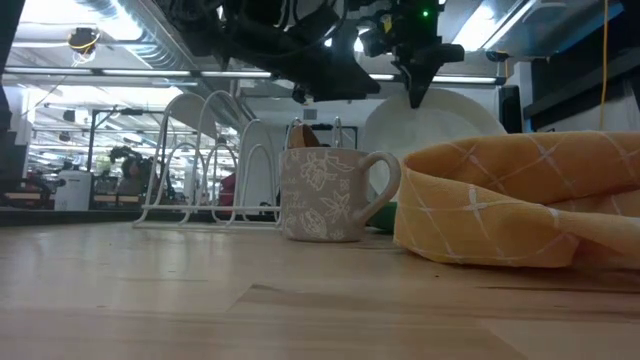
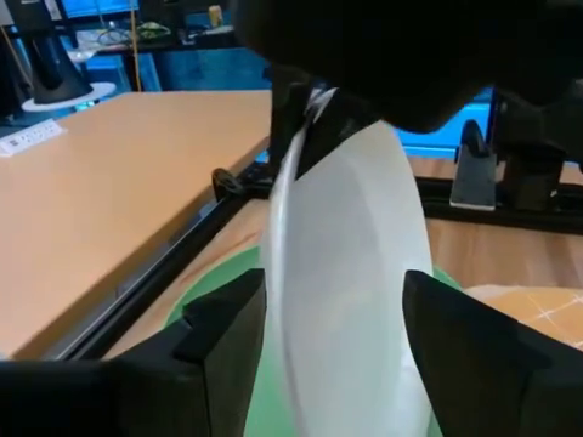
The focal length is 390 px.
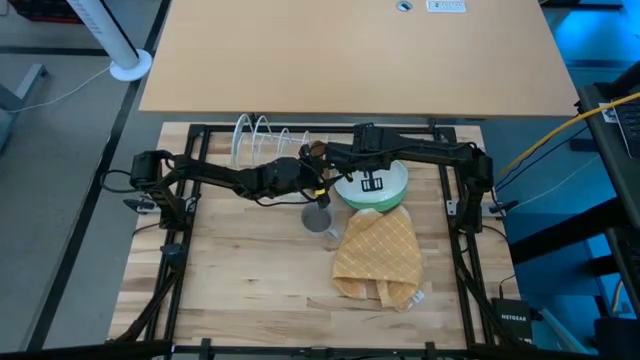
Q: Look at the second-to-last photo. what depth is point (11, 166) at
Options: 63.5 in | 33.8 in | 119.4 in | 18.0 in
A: 33.8 in
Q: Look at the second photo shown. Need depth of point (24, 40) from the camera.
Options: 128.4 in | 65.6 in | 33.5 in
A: 65.6 in
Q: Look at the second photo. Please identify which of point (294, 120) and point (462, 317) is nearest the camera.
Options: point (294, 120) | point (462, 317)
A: point (462, 317)
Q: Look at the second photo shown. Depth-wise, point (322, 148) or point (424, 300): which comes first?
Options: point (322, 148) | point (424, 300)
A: point (424, 300)
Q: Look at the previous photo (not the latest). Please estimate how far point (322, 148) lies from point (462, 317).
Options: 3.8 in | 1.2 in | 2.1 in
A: 3.8 in
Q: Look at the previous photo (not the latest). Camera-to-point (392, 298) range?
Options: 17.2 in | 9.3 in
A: 9.3 in
